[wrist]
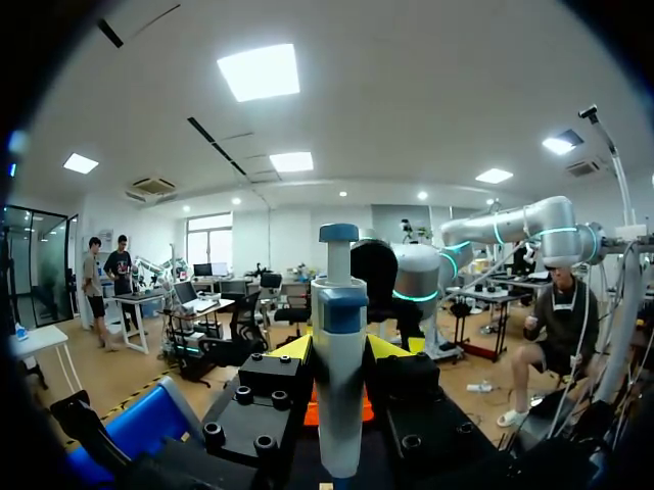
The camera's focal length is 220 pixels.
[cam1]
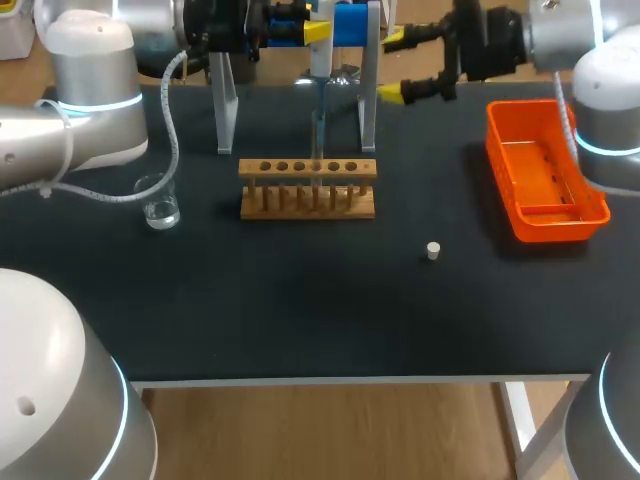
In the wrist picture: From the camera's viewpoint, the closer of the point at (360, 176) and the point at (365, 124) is the point at (365, 124).
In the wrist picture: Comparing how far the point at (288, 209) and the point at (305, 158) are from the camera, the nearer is the point at (305, 158).
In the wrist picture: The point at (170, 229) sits 4.71 meters from the camera.
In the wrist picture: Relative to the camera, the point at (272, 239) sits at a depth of 5.23 meters.
